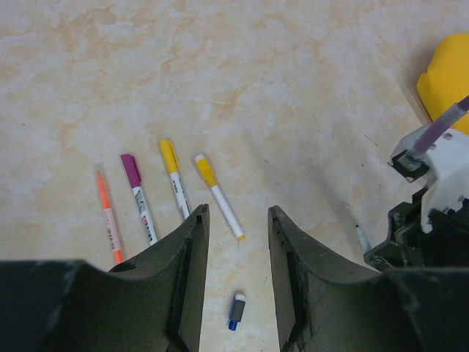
Question: Would a small rightward shift of the gripper, as seen by the wrist camera, take it away from or toward the yellow cap at (166, 147)?
Answer: away from

Question: Someone sharing the camera's viewpoint is told to glance toward the purple-capped pen at (129, 161). With 12 o'clock straight ahead, should they glance nearer 3 o'clock or 9 o'clock?
Answer: 9 o'clock

Question: If a pan meant to centre the orange pen at (111, 226) went the right way but far too far, which edge of the view would the orange pen at (111, 226) drift toward, left or right?
Answer: right

